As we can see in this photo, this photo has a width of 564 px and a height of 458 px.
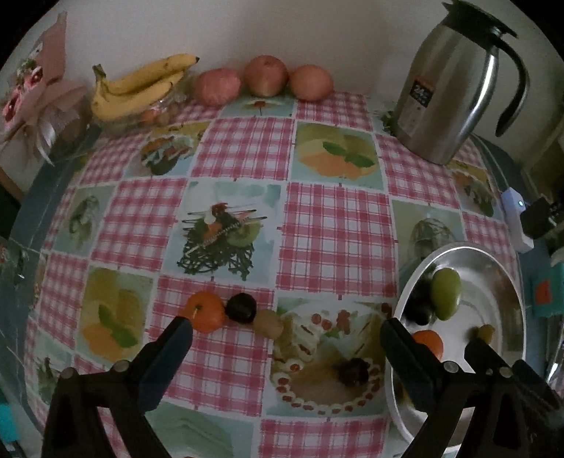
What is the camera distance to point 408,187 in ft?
0.847

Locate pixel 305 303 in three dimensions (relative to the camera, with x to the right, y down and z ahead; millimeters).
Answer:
(21, 68, 197)

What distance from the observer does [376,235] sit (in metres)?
0.228

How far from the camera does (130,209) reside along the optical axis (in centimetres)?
24.6

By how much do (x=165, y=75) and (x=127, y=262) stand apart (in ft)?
1.040

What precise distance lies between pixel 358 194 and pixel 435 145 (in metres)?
0.163

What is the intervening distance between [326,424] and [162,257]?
0.774 feet

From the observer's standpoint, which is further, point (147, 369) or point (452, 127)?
point (452, 127)

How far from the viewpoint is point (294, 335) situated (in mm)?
184

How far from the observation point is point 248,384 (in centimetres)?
16.3

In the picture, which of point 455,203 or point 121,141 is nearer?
point 455,203

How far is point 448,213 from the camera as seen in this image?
242mm

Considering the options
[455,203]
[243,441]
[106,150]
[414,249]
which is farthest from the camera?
[106,150]

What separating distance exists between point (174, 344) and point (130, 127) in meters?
0.416

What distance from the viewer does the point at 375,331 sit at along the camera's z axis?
0.183 meters

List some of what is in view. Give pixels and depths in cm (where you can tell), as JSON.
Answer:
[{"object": "dark glossy plum", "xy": [240, 308], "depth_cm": 17.7}, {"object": "round orange tangerine", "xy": [205, 311], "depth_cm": 16.8}, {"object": "tall steel jug", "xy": [452, 88]}, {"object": "counter", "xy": [335, 229], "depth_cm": 23.1}]

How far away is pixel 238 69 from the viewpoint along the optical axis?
1.093 feet

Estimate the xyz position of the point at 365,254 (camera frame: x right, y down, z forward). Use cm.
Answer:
(8.5, 2.5, 21.8)
